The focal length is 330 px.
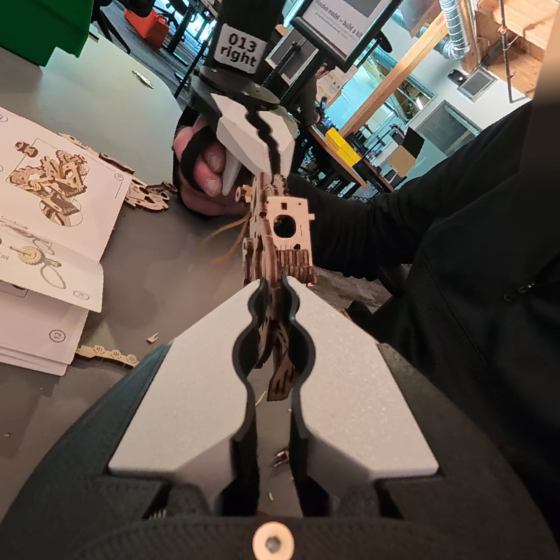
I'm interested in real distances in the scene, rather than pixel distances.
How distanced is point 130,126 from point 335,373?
0.41m

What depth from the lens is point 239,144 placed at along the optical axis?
0.24 meters

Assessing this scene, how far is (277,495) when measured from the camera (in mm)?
183

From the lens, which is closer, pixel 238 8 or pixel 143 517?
pixel 143 517

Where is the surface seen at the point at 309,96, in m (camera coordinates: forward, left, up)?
(2.347, -0.195, 1.186)

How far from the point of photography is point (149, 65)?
3.49 m

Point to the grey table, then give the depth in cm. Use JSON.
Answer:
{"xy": [145, 274], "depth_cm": 23.7}

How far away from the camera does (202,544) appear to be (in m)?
0.04

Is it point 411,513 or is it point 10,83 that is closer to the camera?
point 411,513

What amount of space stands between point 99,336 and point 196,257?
13.8cm

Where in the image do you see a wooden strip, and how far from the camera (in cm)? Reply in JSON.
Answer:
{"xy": [107, 354], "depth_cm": 16.7}

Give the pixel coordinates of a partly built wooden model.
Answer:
[280,238]

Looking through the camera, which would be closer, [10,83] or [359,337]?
[359,337]

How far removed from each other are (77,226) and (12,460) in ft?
0.46

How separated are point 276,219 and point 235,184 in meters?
0.16

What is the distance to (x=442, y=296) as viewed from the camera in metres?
0.36

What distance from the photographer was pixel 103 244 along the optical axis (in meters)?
0.22

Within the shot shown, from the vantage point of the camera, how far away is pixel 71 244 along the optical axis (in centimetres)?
20.3

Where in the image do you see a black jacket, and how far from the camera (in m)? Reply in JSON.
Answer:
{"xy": [522, 304], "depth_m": 0.304}

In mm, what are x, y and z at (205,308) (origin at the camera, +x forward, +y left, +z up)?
(259, 59, -24)

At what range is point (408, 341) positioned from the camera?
0.37 meters
